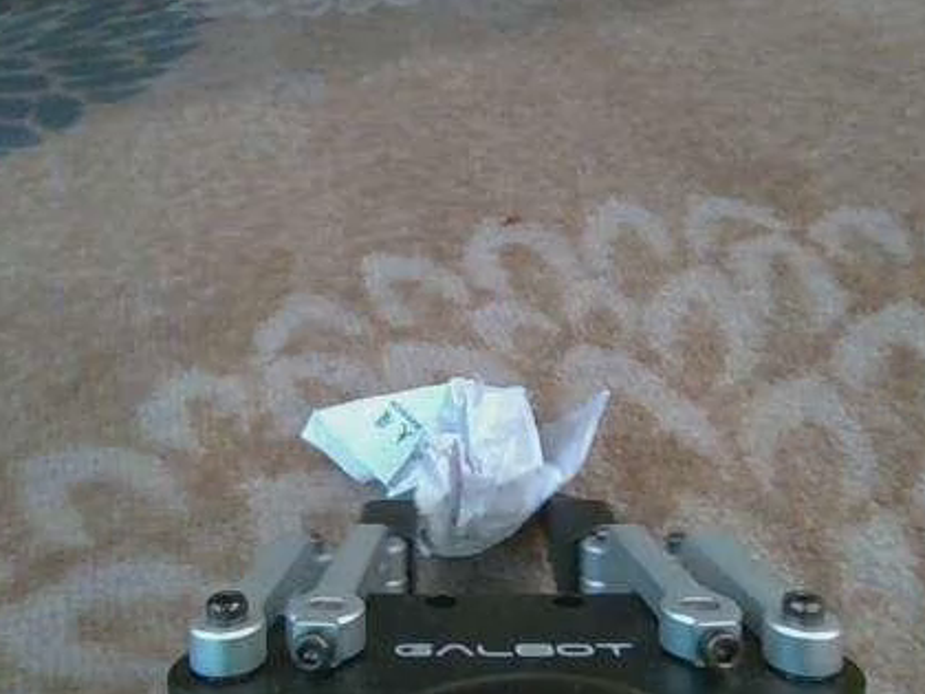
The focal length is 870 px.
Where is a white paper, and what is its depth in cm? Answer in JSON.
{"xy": [459, 446], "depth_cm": 22.7}
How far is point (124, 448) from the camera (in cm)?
26.5
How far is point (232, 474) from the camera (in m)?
0.252
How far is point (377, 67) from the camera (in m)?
0.494
